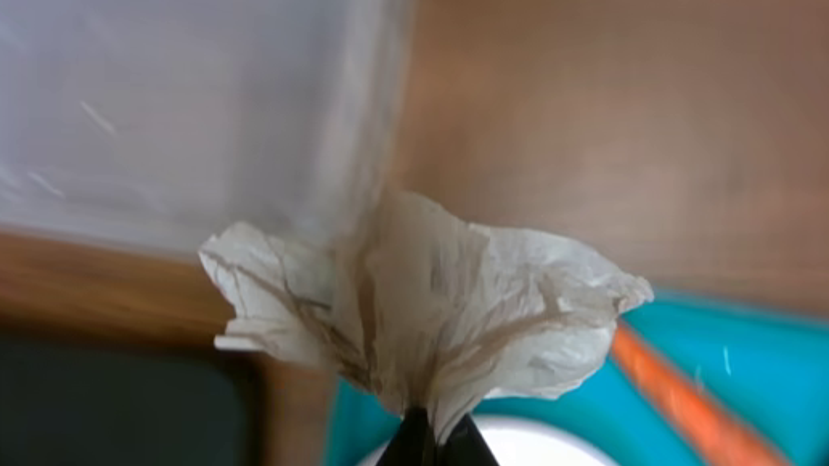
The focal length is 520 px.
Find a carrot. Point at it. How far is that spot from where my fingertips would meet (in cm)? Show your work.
Where the fingertips would meet: pixel (434, 433), depth ≈ 9.5 cm
Carrot: pixel (747, 463), depth ≈ 24.4 cm
Ahead = object depth - fingertip depth = 24.4 - 9.5 = 14.9 cm
Right of the fingertips ≈ 14.6 cm
Down from the fingertips ≈ 6.8 cm
Total distance = √(ahead² + right² + down²) = √(14.9² + 14.6² + 6.8²) = 21.9 cm
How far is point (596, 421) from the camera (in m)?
0.274
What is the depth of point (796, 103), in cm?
27.0
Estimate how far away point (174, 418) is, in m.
0.290
